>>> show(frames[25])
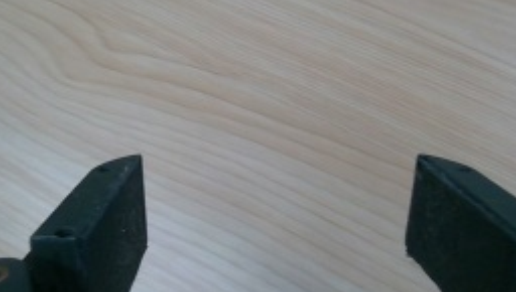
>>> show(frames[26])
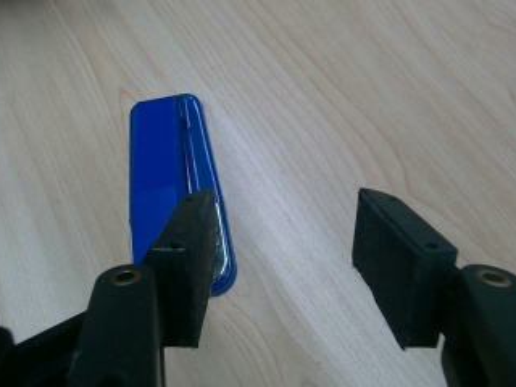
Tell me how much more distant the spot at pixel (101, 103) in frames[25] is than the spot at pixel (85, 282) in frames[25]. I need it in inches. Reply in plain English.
Depth difference is 4.8in.
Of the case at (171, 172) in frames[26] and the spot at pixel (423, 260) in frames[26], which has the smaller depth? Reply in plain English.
The spot at pixel (423, 260) in frames[26] is the nearer one.
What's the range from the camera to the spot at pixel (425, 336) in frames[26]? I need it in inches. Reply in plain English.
Its depth is about 2.9in.
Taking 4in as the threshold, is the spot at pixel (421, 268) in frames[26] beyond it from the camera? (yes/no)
no
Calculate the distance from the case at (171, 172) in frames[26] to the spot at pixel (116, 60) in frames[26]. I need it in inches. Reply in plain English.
Roughly 5.7in.
